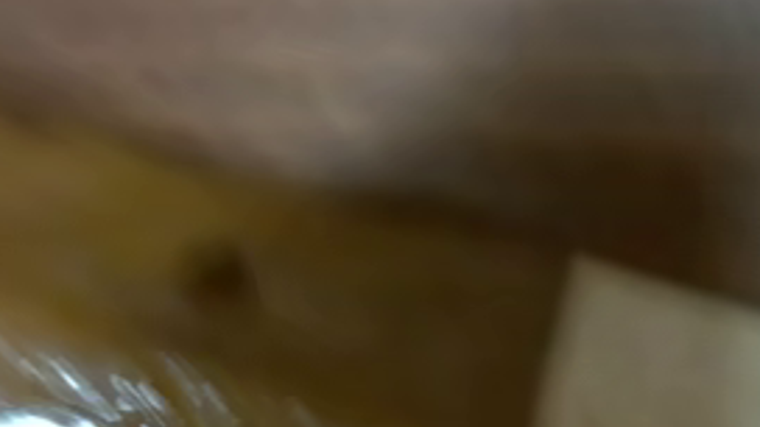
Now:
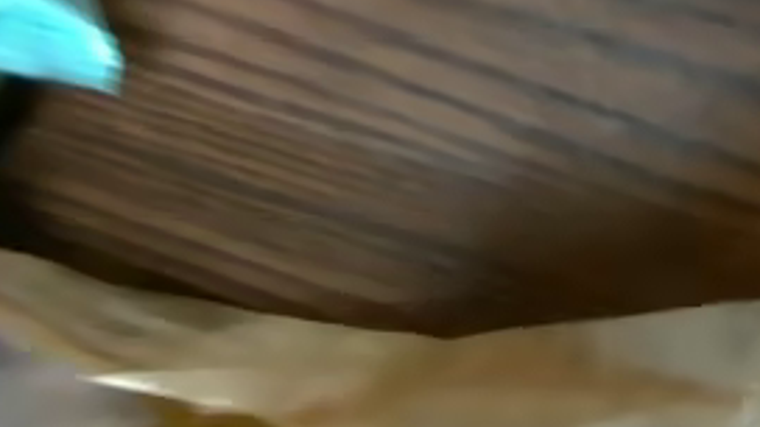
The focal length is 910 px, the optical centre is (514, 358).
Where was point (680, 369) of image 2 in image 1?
out of view
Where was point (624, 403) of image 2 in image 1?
out of view
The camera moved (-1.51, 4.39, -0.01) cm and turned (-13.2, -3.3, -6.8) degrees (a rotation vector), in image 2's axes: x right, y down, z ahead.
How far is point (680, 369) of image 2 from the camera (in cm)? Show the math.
Match in image 1: out of view, so can't triangulate
Depth ≈ 12.7 cm
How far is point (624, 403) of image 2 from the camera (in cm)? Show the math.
Match in image 1: out of view, so can't triangulate
Depth ≈ 12.5 cm
